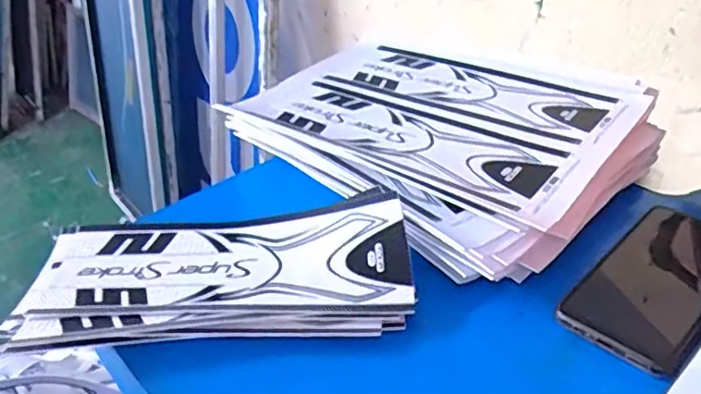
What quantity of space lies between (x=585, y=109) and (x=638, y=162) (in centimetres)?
6.6

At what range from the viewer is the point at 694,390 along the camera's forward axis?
1.076ft

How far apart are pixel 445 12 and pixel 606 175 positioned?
96.5cm

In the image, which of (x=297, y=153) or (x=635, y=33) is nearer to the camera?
(x=297, y=153)

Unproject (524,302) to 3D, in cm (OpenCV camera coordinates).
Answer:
(12.2, 7.4, 41.4)

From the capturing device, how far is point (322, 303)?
40.9 centimetres

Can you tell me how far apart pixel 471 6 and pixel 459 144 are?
886 mm

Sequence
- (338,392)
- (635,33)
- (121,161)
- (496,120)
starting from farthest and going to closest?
(121,161) → (635,33) → (496,120) → (338,392)

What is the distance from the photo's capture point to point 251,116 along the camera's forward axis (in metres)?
0.574

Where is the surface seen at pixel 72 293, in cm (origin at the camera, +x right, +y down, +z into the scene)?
(-20.1, 7.0, 42.8)

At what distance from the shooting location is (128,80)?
2.253 metres

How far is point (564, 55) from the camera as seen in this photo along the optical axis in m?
1.138

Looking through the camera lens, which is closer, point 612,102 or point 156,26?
point 612,102

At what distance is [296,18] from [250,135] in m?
1.272

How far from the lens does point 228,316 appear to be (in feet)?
1.321

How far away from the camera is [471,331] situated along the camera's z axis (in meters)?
0.398

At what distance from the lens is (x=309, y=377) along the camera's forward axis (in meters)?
0.383

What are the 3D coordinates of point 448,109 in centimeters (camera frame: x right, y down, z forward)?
(9.1, -8.1, 55.2)

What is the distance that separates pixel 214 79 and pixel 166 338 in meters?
1.566

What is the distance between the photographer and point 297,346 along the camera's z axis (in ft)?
1.284

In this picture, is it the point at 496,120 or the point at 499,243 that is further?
the point at 496,120

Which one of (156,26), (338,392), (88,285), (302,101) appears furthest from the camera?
(156,26)

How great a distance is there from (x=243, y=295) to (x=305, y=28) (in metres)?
1.507
